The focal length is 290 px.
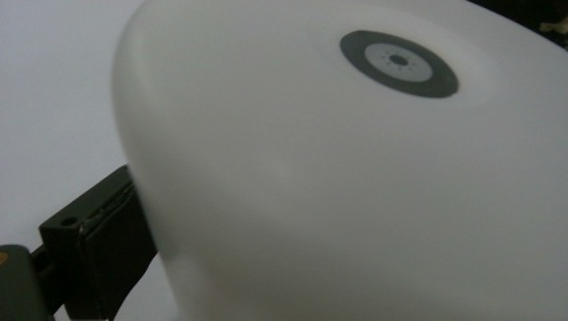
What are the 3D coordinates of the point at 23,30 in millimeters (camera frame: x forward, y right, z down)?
(233, -210, -105)

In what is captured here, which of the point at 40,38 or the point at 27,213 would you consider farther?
the point at 40,38

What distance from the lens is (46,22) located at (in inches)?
9.65

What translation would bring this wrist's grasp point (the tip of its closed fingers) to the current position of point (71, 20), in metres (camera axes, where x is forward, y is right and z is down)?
(0.139, -0.196, -0.130)

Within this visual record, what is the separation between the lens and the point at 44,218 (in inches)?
5.58

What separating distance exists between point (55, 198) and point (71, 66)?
0.389 ft

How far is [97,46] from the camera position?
23.6 cm

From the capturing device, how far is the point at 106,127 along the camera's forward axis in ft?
0.603

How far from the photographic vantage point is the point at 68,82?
0.667 ft

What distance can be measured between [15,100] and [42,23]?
10.2 centimetres

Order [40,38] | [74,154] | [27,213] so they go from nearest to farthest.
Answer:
[27,213] → [74,154] → [40,38]

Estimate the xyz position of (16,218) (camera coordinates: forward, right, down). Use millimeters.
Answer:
(139, -129, 28)

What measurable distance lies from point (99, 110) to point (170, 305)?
13.8 cm

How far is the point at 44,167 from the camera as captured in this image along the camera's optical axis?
15.9cm

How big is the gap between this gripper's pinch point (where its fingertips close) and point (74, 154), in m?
0.142

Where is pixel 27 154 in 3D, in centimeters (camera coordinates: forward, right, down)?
(16.2, -14.4, -0.4)

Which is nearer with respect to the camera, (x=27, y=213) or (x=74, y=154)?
(x=27, y=213)

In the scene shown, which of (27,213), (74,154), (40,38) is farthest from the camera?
(40,38)

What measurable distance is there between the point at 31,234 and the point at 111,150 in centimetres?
5.8

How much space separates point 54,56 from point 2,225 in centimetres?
14.3

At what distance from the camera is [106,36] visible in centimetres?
24.7

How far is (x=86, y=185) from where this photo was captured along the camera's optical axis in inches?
6.18

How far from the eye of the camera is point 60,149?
16.8cm

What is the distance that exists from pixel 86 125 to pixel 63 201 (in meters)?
0.056
